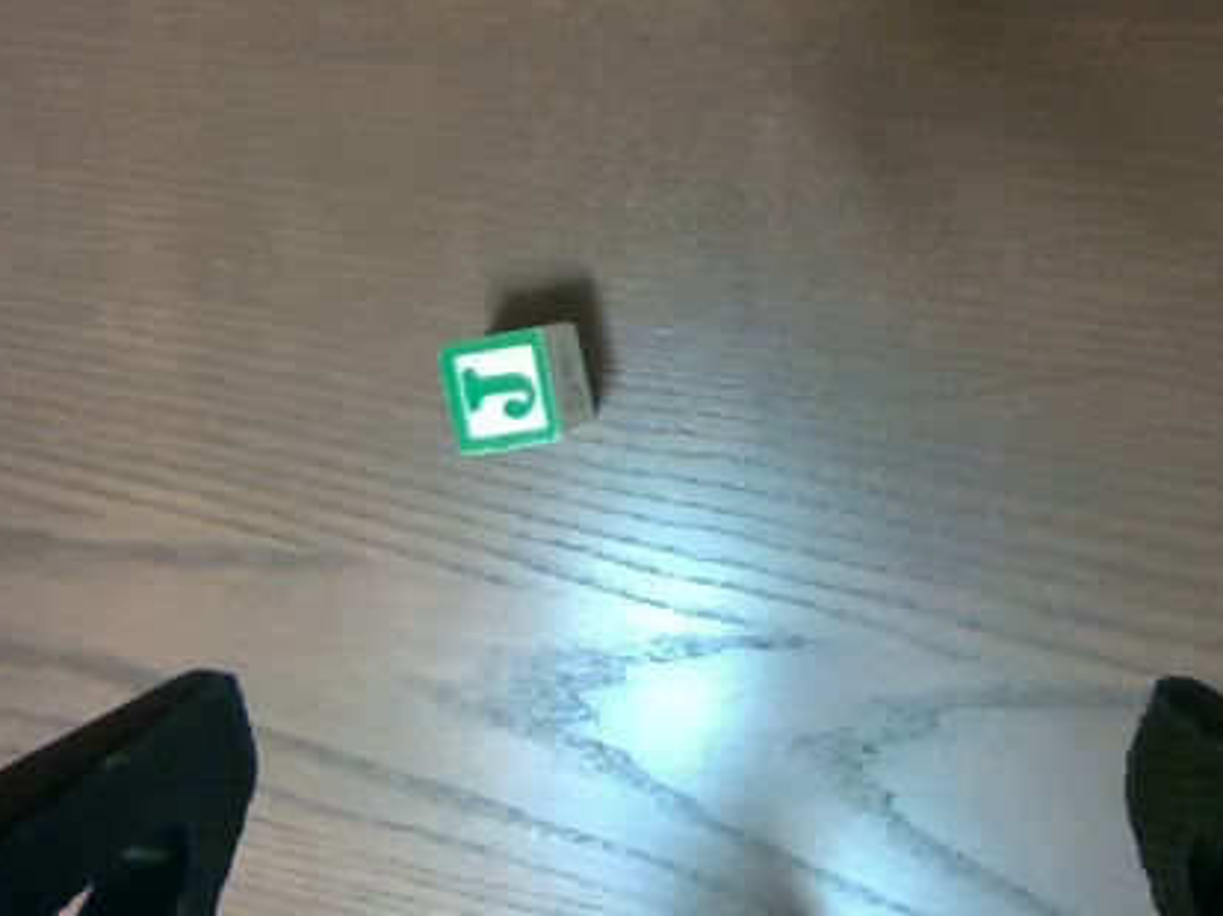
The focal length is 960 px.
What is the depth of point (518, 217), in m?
0.28
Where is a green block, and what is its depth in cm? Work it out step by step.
Pixel: (518, 397)
Endpoints: (450, 402), (587, 377)
Apparent size = √((587 − 450)² + (402 − 377)²) = 139 px
Physical size ≈ 3.8 cm
Distance from the camera = focal length × physical size ÷ apparent size = 960 × 3.8 ÷ 139 = 26.2 cm
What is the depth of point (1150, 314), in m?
0.25
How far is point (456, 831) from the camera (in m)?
0.30
